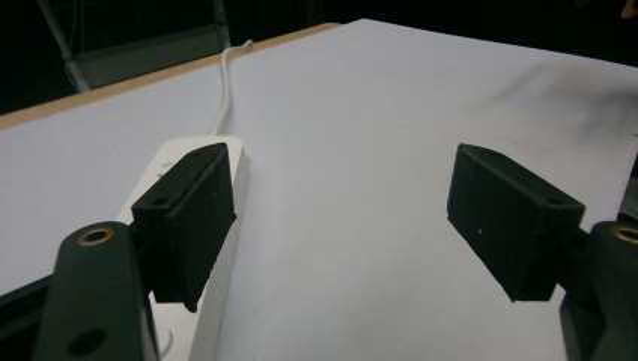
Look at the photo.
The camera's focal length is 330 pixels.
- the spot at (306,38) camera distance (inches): 25
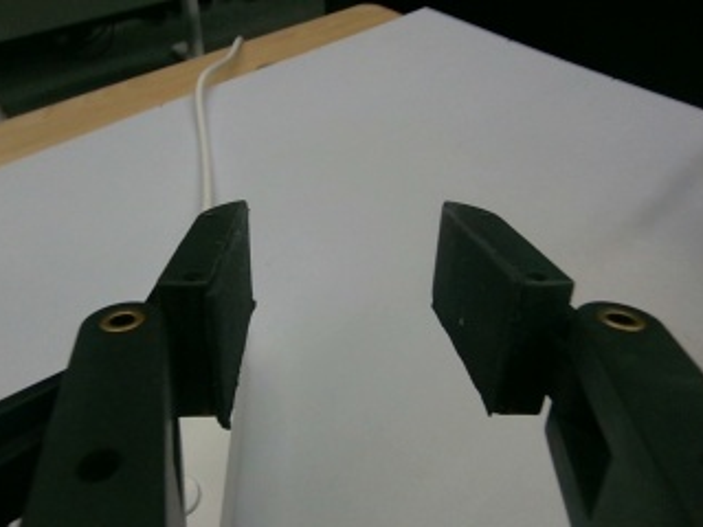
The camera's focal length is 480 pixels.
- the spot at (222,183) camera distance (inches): 14
